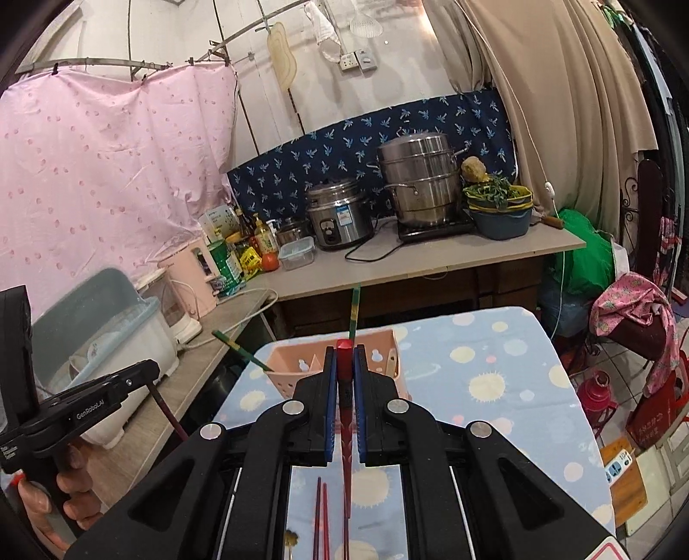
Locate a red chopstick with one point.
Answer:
[345,414]

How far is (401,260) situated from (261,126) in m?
1.090

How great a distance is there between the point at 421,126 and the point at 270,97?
81.1 cm

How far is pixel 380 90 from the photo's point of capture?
1.046 meters

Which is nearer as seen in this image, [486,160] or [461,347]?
[461,347]

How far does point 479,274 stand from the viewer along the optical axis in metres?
0.835

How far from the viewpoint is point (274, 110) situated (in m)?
1.159

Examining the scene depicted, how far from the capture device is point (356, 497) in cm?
27.7

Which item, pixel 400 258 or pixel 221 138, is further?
pixel 221 138

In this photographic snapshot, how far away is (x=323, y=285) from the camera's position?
2.719 feet

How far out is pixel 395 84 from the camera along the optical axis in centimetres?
101.6

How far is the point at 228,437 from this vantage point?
0.209 ft

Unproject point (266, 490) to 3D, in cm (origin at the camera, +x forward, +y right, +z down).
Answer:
(4.4, -1.7, 4.4)

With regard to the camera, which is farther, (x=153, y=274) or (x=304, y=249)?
(x=304, y=249)

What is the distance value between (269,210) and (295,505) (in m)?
1.359

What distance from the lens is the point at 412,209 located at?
2.885 feet

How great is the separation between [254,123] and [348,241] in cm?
90.1

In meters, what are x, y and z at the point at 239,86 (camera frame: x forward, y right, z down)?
(1.091, -0.600, -1.141)
